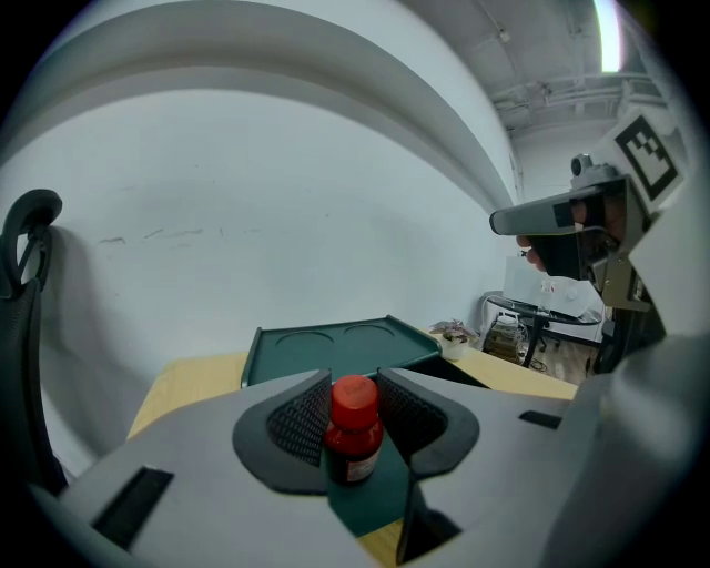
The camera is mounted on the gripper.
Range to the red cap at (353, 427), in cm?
8 cm.
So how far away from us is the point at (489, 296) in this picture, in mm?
I'd estimate 854 mm.
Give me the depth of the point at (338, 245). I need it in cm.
Depth: 39 cm.
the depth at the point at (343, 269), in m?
Around 0.41 m.
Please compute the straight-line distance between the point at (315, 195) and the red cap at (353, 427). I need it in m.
That's roughly 0.40 m.
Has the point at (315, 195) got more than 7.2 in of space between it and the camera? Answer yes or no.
Yes
